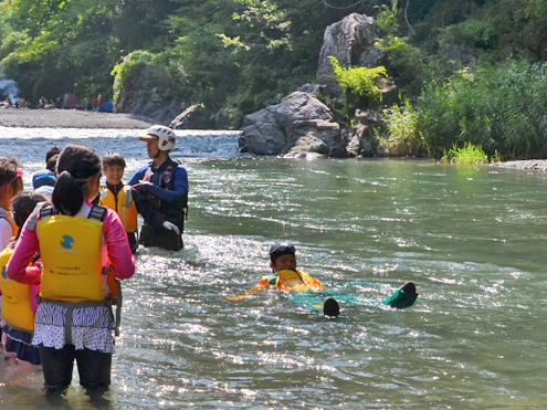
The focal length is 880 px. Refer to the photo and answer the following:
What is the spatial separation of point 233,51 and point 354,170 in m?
16.5

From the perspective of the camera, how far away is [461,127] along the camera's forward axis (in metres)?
25.0

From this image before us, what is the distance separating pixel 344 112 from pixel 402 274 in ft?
65.1

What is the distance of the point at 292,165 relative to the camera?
23.3m

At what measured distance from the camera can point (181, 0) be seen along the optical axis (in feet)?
144

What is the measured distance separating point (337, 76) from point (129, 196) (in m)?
21.0

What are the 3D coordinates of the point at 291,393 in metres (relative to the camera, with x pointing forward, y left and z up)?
(5.24, -0.11, -1.13)

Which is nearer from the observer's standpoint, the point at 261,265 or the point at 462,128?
the point at 261,265

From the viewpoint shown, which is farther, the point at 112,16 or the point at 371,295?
the point at 112,16

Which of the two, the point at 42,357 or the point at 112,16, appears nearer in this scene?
the point at 42,357

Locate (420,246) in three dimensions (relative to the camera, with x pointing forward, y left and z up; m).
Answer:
(10.59, -1.75, -0.50)

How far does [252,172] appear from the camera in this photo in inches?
820

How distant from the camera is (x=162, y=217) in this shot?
941 centimetres

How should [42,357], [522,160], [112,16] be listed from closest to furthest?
[42,357] → [522,160] → [112,16]

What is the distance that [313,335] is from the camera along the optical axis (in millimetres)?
6575

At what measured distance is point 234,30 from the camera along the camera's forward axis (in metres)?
37.5

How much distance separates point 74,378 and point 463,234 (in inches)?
281

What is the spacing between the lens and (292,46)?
117 ft

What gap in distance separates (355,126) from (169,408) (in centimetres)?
2338

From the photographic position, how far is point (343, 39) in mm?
30642

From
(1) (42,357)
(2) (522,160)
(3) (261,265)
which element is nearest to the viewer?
(1) (42,357)

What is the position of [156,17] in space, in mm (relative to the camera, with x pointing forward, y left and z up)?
(47350, 6269, 10033)

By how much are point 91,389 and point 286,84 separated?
3110cm
